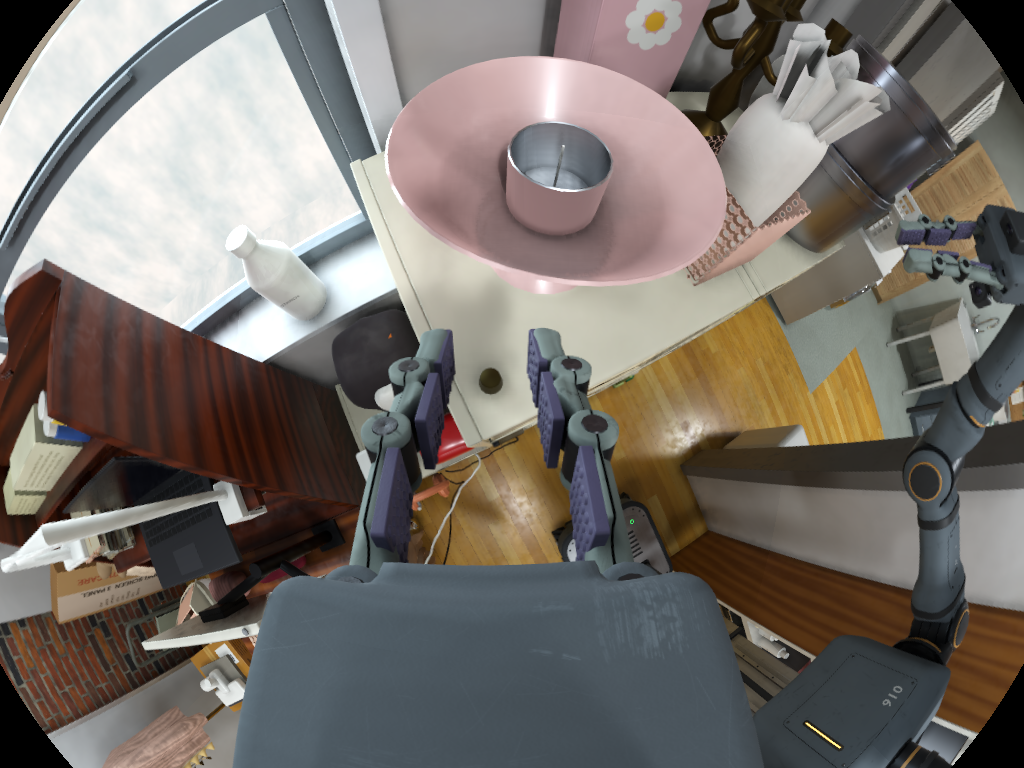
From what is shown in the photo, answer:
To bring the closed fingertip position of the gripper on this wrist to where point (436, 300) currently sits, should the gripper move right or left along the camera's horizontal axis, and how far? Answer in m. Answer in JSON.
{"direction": "left", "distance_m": 0.057}

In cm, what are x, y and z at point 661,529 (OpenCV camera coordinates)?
(75.7, 73.6, 156.6)

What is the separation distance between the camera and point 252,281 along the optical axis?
0.470m

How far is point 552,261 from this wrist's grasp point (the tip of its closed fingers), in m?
0.116

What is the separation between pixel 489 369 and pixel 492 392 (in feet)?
0.072

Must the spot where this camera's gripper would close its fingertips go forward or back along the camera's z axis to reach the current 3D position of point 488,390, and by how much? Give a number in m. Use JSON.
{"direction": "forward", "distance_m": 0.133}

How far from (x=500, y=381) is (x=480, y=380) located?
0.050ft

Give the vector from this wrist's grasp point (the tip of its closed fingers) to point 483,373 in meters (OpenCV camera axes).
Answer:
(-0.013, -0.004, 0.126)

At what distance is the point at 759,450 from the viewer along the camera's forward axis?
116.3 centimetres

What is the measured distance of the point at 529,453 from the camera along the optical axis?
1610 mm

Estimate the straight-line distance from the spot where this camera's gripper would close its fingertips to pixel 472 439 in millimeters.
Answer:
148

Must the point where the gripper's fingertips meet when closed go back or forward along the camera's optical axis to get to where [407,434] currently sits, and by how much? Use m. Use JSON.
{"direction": "back", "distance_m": 0.046}

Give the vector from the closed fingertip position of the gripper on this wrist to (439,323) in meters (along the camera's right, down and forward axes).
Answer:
(-0.053, -0.047, 0.153)

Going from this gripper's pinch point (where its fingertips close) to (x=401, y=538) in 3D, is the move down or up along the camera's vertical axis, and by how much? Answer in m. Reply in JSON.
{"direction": "down", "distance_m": 0.043}

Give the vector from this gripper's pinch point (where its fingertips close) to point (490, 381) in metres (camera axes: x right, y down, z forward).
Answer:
(-0.008, 0.002, 0.123)

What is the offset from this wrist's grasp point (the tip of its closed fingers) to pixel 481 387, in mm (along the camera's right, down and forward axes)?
(-15, 7, 136)

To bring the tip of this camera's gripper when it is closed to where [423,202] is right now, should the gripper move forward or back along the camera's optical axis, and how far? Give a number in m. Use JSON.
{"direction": "forward", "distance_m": 0.046}

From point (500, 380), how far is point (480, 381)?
0.050 feet

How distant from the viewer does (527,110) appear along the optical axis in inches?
9.21

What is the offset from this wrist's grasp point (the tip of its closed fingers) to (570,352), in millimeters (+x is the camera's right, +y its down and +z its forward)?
(58, -22, 154)
